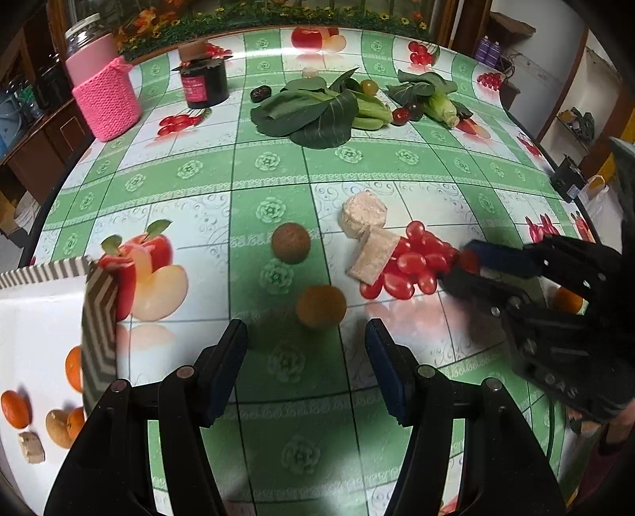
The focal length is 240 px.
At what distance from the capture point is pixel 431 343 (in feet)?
0.403

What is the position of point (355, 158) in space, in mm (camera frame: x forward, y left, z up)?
(191, -42, 85)

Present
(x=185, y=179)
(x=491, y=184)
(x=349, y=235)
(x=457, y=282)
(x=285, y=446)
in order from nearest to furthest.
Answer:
1. (x=285, y=446)
2. (x=457, y=282)
3. (x=349, y=235)
4. (x=185, y=179)
5. (x=491, y=184)

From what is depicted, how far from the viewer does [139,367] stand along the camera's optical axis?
0.356ft

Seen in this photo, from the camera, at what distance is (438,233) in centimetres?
15.8

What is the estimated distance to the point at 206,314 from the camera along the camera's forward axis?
127mm

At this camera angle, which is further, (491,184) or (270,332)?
(491,184)

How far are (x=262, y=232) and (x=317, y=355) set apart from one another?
0.082m

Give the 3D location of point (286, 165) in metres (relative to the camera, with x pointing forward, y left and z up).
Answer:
(0.183, 0.016, 0.075)

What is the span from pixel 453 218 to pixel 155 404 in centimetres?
21.5

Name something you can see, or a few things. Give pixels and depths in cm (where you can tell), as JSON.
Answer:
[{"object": "striped tray", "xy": [97, 314]}, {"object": "orange-brown fruit", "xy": [320, 307], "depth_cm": 11.4}]

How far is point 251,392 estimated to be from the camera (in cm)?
10.9

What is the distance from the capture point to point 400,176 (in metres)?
0.184

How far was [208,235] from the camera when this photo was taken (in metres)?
0.151

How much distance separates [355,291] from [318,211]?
60 mm

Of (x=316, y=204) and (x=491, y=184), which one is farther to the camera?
(x=491, y=184)

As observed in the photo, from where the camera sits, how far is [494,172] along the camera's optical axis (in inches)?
8.15

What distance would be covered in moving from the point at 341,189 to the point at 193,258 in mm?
113
